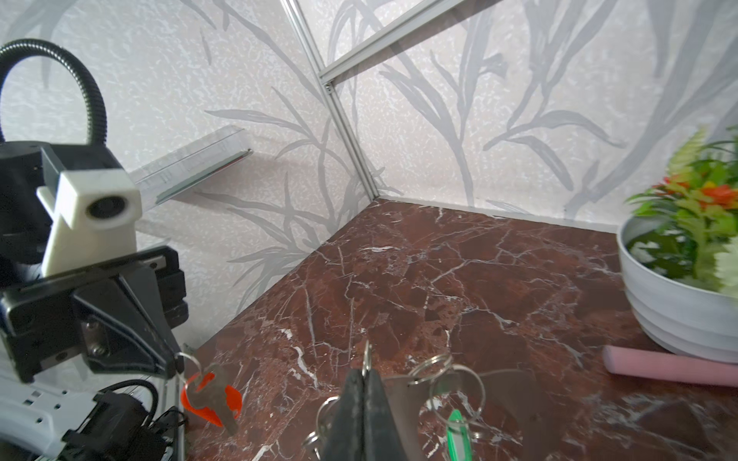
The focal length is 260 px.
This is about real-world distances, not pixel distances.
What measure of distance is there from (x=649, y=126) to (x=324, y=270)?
0.638 m

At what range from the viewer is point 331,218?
91.3 centimetres

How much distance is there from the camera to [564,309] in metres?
0.354

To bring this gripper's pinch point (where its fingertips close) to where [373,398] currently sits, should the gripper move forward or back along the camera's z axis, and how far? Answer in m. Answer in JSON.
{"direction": "back", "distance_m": 0.019}

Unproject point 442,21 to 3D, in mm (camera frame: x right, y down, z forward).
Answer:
(150, -355, 467)

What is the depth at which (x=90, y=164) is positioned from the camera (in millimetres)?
157

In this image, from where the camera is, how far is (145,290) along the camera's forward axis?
189 mm

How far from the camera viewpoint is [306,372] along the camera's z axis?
0.466m

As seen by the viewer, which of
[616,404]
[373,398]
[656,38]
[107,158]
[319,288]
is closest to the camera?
[373,398]

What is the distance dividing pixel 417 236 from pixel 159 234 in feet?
2.123

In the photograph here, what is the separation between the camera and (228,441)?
1.396 feet

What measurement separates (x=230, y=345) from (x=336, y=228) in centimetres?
46.5

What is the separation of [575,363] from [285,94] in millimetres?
835

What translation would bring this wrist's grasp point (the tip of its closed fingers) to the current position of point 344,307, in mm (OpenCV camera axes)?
(-31, 99, 455)

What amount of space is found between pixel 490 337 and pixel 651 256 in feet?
0.637

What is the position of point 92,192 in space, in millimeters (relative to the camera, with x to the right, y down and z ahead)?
(-154, -22, 150)

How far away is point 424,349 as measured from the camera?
0.400 metres

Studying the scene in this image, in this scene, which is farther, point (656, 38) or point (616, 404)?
point (656, 38)

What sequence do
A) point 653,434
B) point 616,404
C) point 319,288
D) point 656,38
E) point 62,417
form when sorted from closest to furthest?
1. point 653,434
2. point 616,404
3. point 656,38
4. point 62,417
5. point 319,288

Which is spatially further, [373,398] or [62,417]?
[62,417]

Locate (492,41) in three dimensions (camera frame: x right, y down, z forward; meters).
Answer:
(0.219, -0.295, 0.428)

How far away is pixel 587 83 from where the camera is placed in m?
0.372

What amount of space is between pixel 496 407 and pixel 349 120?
0.781m

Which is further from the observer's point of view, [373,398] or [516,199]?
[516,199]

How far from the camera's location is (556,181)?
476 mm

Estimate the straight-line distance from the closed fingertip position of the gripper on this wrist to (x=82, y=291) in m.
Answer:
0.197

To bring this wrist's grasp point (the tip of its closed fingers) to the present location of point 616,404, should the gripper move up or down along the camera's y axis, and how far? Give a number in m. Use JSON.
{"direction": "down", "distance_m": 0.113}
